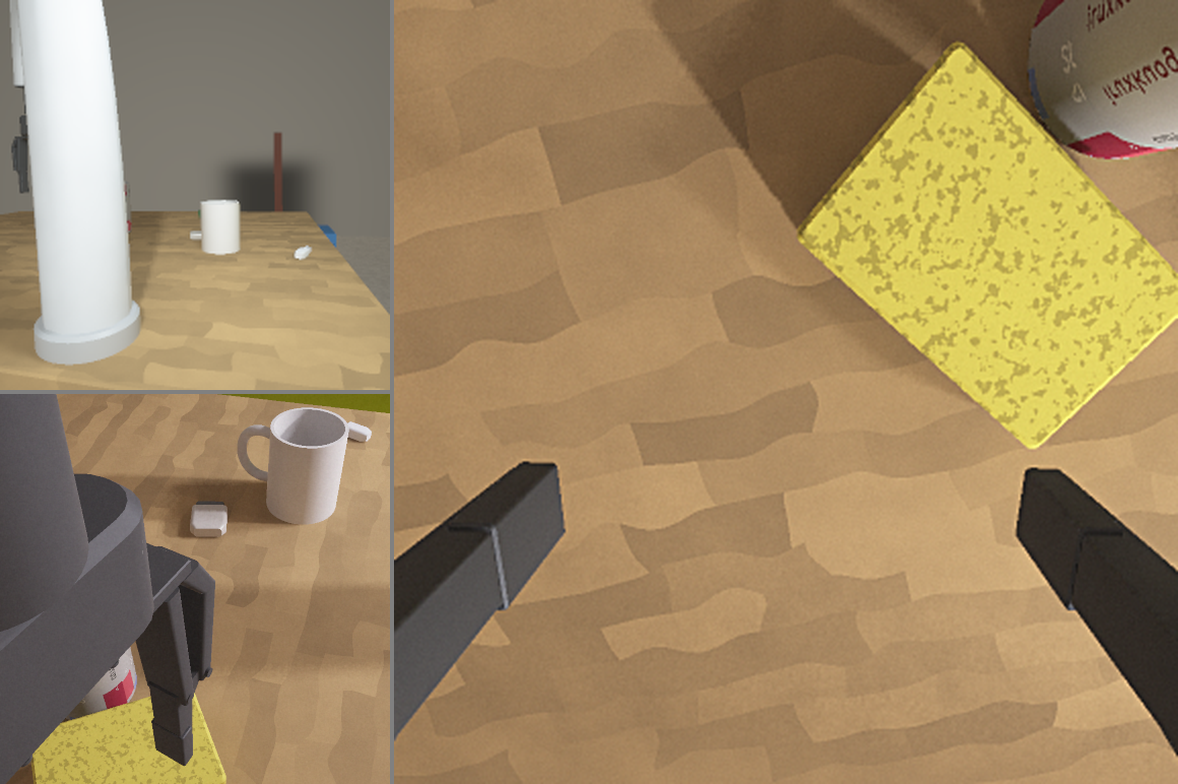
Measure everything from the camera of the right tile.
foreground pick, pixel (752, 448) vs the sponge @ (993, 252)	the sponge @ (993, 252)
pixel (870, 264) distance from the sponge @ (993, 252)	0.038 m
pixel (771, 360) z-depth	0.219 m
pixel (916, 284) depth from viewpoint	0.170 m
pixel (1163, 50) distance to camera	0.115 m
